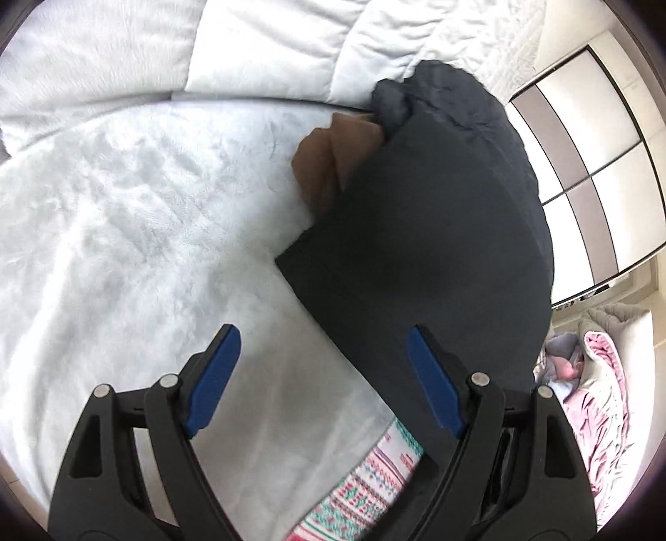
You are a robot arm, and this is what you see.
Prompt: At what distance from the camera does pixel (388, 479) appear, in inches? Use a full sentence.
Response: Pixel (388, 479) has a depth from the camera of 6.1 inches.

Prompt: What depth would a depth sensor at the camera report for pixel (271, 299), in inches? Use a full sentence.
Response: Looking through the camera, pixel (271, 299) is about 6.3 inches away.

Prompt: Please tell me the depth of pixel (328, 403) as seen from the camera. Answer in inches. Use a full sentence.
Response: The picture puts pixel (328, 403) at a depth of 6.3 inches.

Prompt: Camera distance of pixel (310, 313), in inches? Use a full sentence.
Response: The distance from the camera to pixel (310, 313) is 6.9 inches.

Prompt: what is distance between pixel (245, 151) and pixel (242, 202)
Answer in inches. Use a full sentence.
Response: Going straight from pixel (245, 151) to pixel (242, 202) covers 1.9 inches.

